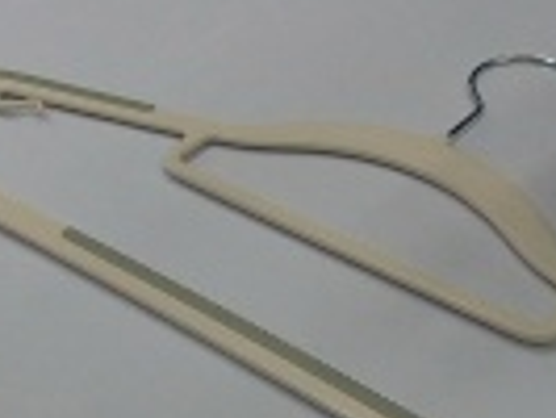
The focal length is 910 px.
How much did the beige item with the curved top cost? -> I can't tell its price from the photo.
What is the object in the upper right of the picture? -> It is a beige clothes hanger.
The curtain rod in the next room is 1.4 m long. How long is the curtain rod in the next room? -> 1.4 m.
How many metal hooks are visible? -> Just one.
Which one's nearer, the spot at (282, 336) or the spot at (6, 135)? Use a full sentence. -> Of the spot at (282, 336) and the spot at (6, 135), the camera is closer to the spot at (282, 336).
